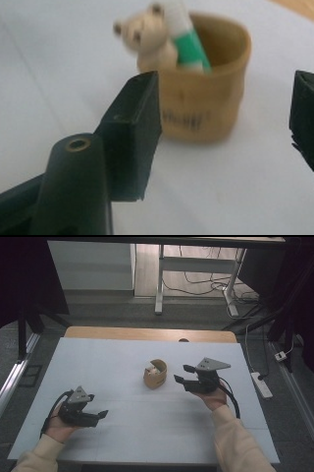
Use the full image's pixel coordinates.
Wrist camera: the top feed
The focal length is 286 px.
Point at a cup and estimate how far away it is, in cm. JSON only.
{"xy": [205, 97], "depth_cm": 18.1}
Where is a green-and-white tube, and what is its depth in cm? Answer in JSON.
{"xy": [184, 38], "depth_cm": 18.3}
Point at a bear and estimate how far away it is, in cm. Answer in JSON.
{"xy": [142, 34], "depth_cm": 16.4}
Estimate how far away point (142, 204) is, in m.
0.19
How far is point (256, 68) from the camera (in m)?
0.29
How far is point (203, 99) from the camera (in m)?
0.18
